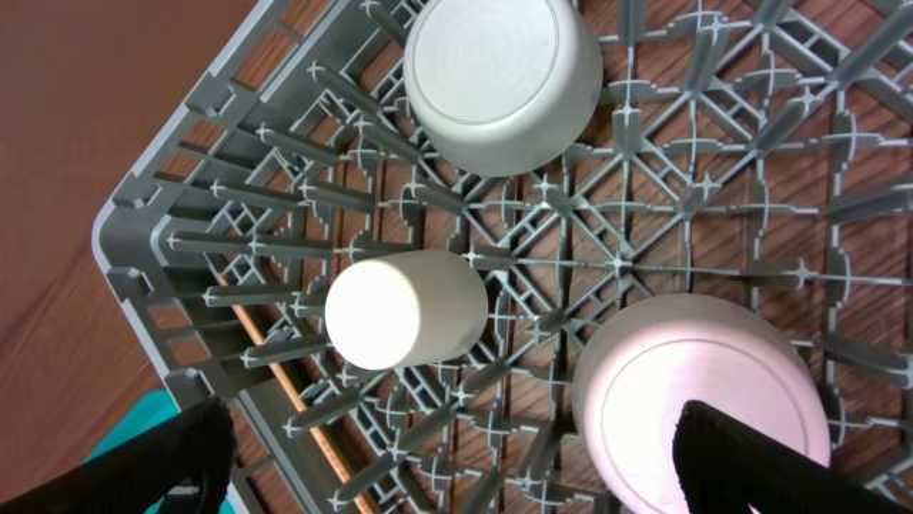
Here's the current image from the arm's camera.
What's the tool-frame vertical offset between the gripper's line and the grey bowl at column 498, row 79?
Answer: up by 5.5 centimeters
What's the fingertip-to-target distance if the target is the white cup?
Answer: 13.8 centimeters
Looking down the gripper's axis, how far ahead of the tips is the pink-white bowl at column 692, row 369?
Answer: 9.2 centimeters
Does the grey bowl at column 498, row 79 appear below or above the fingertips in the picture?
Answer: above
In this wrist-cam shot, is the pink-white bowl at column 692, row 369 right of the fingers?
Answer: yes
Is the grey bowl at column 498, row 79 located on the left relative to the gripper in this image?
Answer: no
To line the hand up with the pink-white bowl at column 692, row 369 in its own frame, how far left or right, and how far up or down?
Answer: right by 10.5 centimeters, down by 5.8 centimeters
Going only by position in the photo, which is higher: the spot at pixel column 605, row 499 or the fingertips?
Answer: the fingertips
